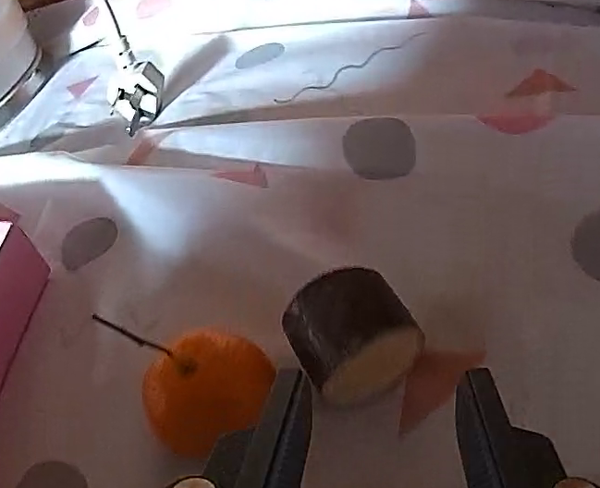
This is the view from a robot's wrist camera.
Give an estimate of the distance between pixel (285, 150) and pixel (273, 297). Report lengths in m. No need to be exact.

roughly 0.07 m

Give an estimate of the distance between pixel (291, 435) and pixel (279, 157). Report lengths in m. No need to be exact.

roughly 0.16 m

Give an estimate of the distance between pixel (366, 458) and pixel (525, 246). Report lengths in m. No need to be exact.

roughly 0.09 m

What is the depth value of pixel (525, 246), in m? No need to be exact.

0.19 m or so.

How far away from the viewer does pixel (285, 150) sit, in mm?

It's about 248 mm away.

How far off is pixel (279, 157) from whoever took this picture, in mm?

It's about 248 mm away.

